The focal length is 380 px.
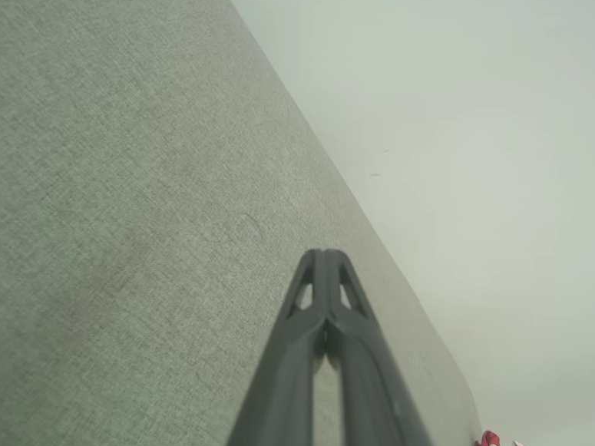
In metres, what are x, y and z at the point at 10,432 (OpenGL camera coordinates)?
(-0.092, -0.067, -0.112)

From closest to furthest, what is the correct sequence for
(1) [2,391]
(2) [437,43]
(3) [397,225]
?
1. (1) [2,391]
2. (2) [437,43]
3. (3) [397,225]

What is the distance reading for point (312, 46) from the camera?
22.41 inches

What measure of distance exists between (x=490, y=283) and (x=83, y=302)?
80.9 centimetres

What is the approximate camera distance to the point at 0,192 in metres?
0.13

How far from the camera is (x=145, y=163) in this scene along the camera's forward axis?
191 mm

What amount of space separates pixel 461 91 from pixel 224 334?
549mm

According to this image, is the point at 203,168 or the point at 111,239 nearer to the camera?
the point at 111,239

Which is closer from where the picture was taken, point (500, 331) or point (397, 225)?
point (397, 225)

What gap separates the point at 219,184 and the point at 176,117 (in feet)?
0.15

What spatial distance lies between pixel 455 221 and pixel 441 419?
387 millimetres

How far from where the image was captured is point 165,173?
20.0cm

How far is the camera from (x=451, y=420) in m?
0.47

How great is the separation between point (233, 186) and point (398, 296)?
32.4cm

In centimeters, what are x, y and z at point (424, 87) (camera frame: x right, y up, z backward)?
(19.6, 21.1, -57.9)

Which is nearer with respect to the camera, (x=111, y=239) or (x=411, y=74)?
(x=111, y=239)

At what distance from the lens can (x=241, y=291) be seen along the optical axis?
21.4 centimetres

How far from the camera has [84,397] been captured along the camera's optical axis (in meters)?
0.13

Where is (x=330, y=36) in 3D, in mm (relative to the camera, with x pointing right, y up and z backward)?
(49, 275, -559)

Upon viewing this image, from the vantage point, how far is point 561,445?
1.07m

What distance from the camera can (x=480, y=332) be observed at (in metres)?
0.86

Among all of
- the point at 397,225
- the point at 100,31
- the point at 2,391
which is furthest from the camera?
the point at 397,225

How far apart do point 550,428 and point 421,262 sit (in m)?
0.79
